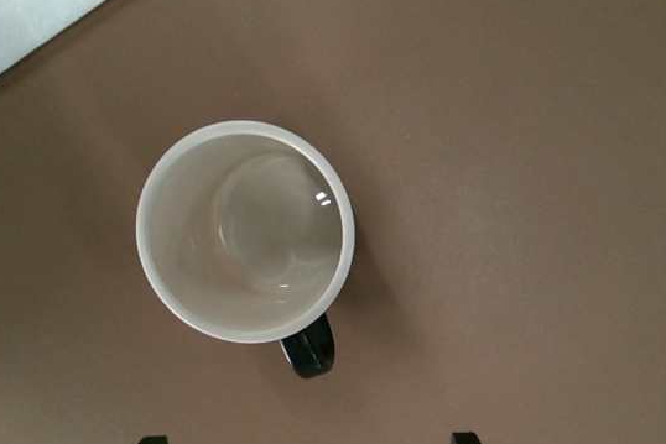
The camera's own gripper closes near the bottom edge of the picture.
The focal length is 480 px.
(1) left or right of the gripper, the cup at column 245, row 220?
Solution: Hmm, left.
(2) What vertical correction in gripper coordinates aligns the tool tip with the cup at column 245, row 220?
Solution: You'd move 0.072 metres up.
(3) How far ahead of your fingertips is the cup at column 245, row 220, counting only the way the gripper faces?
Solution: 0.138 metres along the approach axis.
